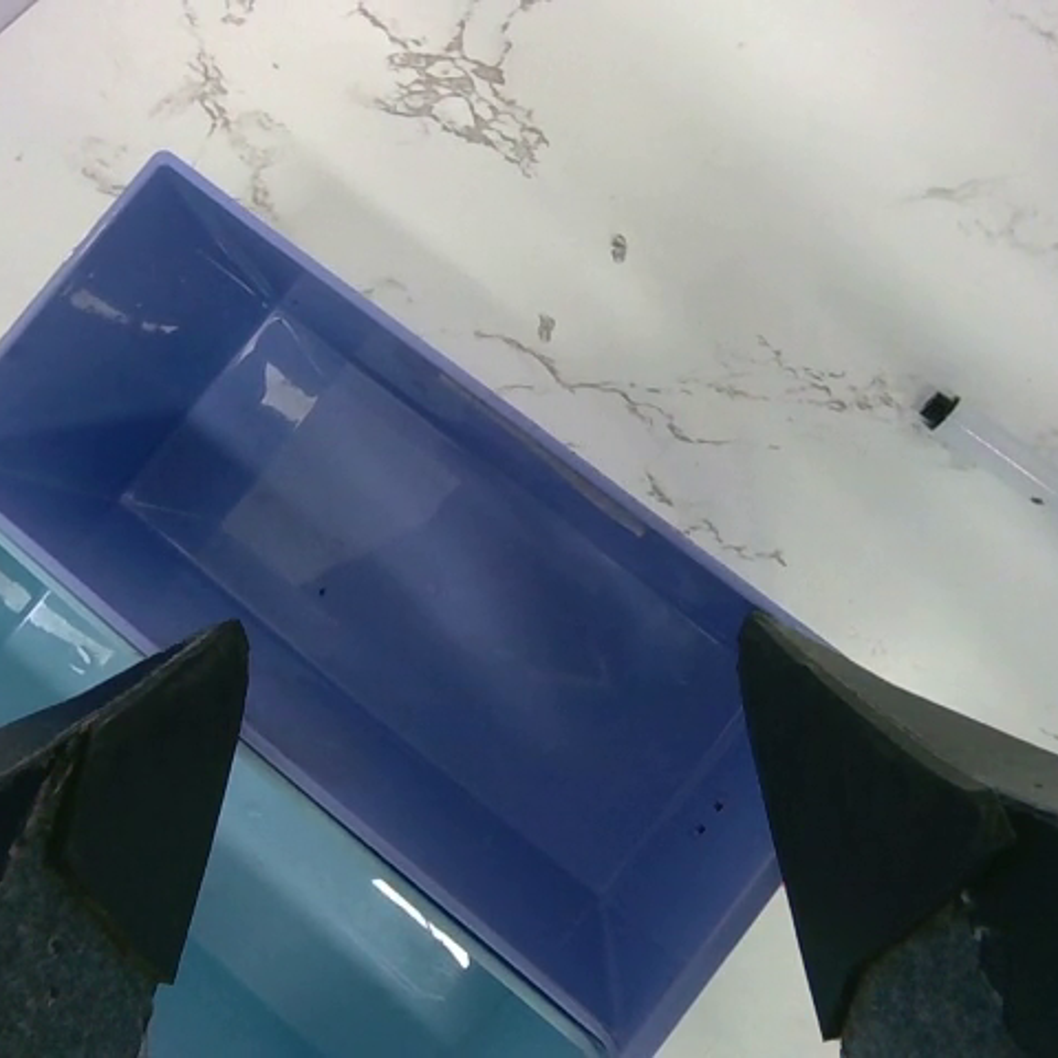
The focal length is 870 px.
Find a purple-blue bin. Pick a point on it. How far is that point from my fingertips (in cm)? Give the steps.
Where the fingertips would meet: at (490, 640), depth ≈ 14.9 cm
Purple-blue bin: at (494, 651), depth ≈ 21.2 cm
Ahead = object depth - fingertip depth = 21.2 - 14.9 = 6.3 cm
Right of the fingertips ≈ 0.0 cm
Down from the fingertips ≈ 1.1 cm
Total distance = √(ahead² + right² + down²) = √(6.3² + 0.0² + 1.1²) = 6.4 cm
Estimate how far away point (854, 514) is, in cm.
21.4
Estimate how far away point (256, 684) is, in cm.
18.4
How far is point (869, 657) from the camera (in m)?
0.211
